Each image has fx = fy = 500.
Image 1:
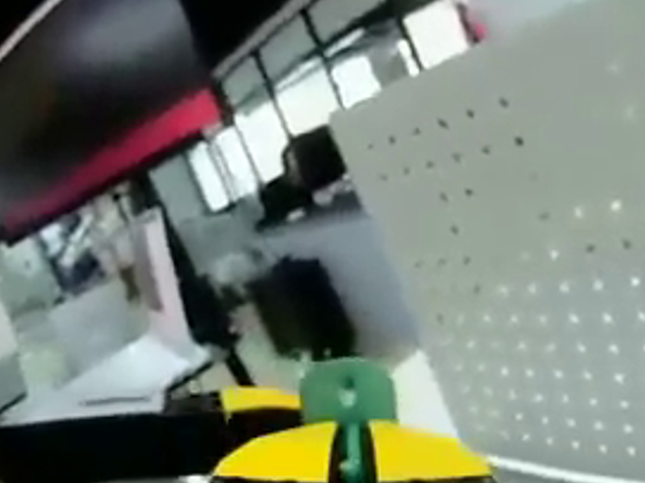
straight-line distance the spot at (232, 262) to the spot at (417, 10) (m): 2.93
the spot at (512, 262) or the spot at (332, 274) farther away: spot at (332, 274)
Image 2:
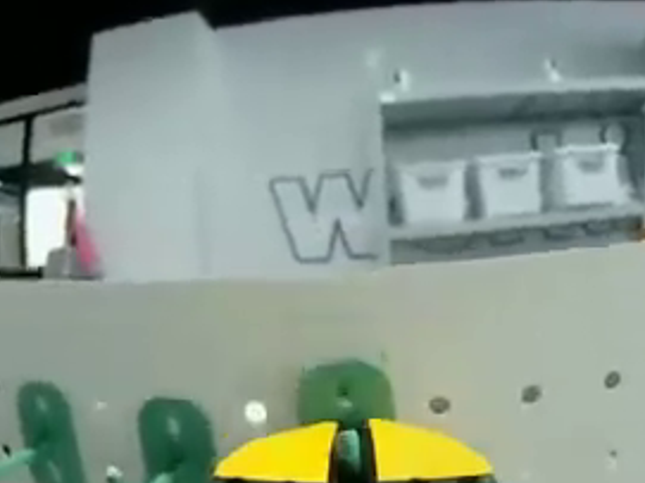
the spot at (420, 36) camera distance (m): 2.67
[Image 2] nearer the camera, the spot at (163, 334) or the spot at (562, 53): spot at (163, 334)
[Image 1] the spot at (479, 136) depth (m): 0.31
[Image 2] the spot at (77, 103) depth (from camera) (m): 3.48
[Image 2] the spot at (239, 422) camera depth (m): 0.14
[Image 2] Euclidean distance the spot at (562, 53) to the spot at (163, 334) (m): 2.98
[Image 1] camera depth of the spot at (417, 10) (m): 3.65
